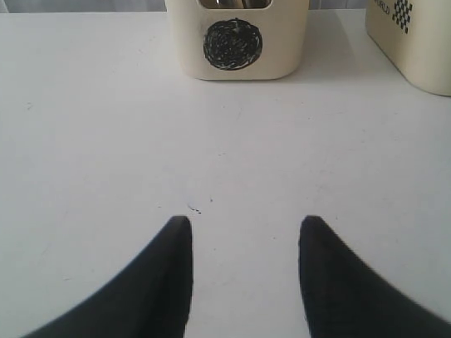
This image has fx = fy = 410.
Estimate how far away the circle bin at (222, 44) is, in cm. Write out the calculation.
Actual size ~ 15.6 cm
Opposite edges: (169, 17), (306, 17)
Apparent size = 306 - 169 = 137 px
Depth = focal length * actual size / apparent size = 410 * 15.6 / 137 = 46.7 cm
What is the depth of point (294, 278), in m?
0.280
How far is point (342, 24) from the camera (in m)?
0.639
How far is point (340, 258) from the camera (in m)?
0.091
